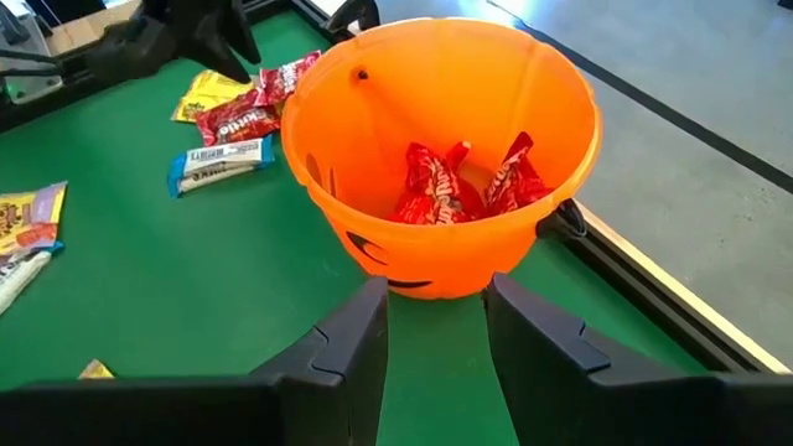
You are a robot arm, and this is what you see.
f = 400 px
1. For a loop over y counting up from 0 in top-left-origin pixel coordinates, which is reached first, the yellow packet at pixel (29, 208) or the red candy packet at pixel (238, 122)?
the red candy packet
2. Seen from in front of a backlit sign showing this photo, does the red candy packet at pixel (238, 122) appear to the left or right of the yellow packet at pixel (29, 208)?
right
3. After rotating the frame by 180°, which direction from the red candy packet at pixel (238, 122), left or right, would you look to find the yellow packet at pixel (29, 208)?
right
